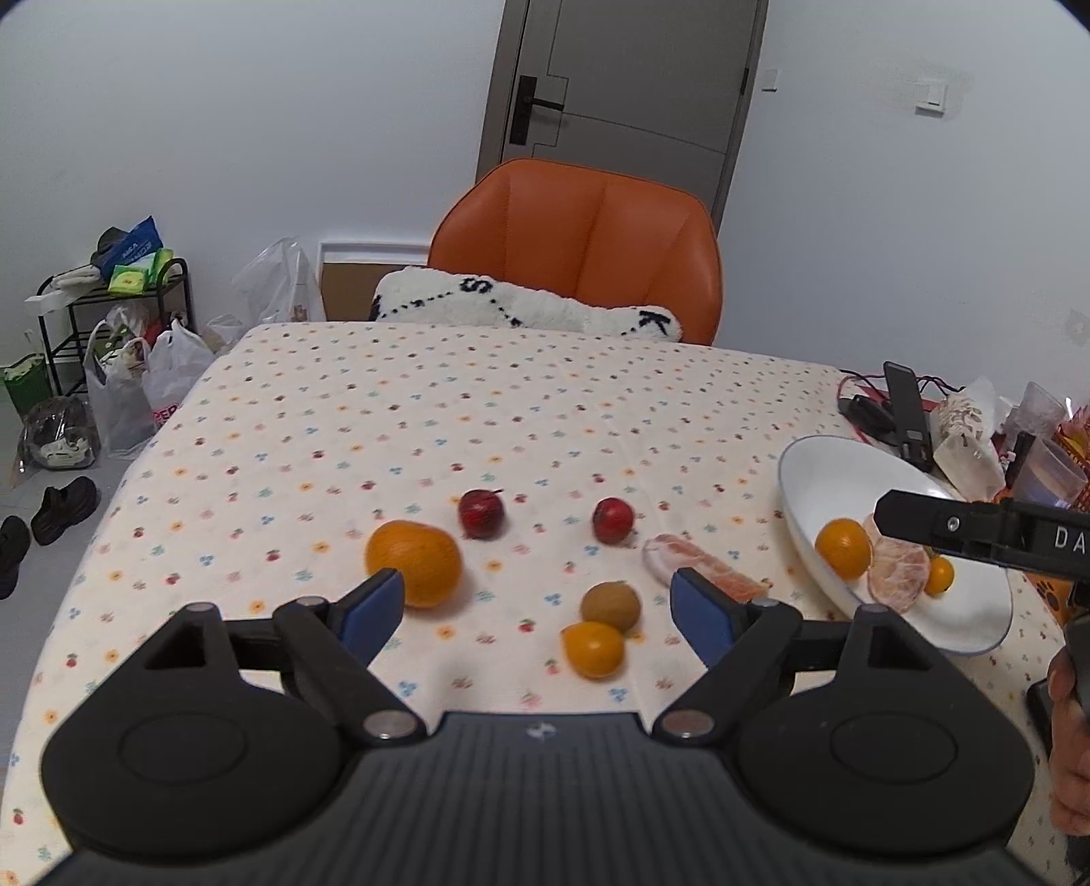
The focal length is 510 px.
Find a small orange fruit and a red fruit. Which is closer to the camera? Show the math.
Small orange fruit: at (426, 555), depth ~ 20.8 cm
Red fruit: at (614, 518), depth ~ 26.8 cm
Compare the depths: 20.8 < 26.8
Closer to the camera: small orange fruit
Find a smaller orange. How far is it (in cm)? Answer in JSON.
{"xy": [592, 644], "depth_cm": 20.2}
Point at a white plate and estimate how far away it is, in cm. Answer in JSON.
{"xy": [830, 478], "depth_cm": 33.5}
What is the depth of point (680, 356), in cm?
51.8
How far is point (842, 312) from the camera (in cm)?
112.1
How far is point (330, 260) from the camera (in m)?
1.457
